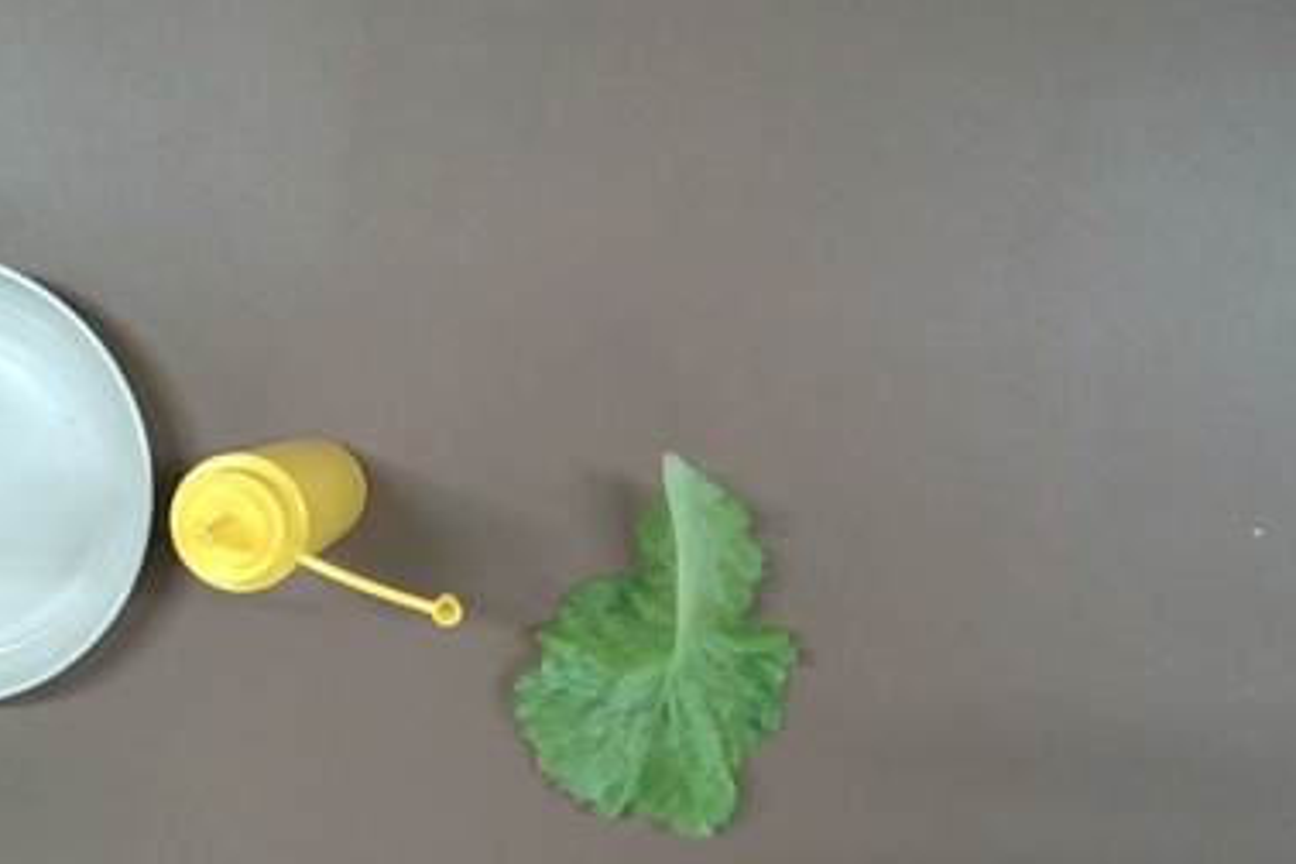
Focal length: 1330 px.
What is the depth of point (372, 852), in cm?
61.4
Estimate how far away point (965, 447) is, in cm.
58.1
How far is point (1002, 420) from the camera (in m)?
0.579
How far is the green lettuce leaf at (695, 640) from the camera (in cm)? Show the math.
True size ≈ 13.9 cm
Edges: (582, 799), (761, 548)
Size in pixels = sqrt((761 - 582)^2 + (799 - 548)^2) = 308 px
Distance = focal length * true size / size in pixels = 1330 * 13.9 / 308 = 60.0 cm
